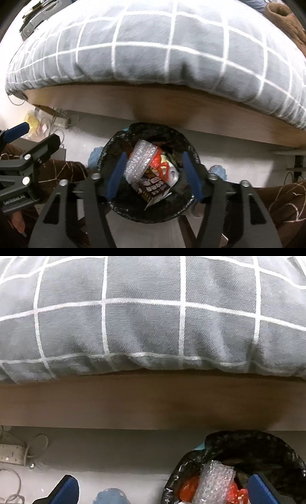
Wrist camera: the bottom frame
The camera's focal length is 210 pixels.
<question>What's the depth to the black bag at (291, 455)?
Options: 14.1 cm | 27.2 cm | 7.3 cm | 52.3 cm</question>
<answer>27.2 cm</answer>
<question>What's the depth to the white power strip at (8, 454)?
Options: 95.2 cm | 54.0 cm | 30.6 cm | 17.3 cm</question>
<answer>54.0 cm</answer>
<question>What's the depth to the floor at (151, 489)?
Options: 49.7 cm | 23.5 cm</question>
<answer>49.7 cm</answer>
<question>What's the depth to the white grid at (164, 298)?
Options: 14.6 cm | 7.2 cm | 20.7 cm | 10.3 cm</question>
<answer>10.3 cm</answer>
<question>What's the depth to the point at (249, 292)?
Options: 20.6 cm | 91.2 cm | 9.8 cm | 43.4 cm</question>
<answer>9.8 cm</answer>
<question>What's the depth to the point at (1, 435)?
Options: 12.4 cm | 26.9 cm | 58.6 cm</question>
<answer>58.6 cm</answer>
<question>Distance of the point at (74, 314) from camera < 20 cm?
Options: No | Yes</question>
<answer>Yes</answer>
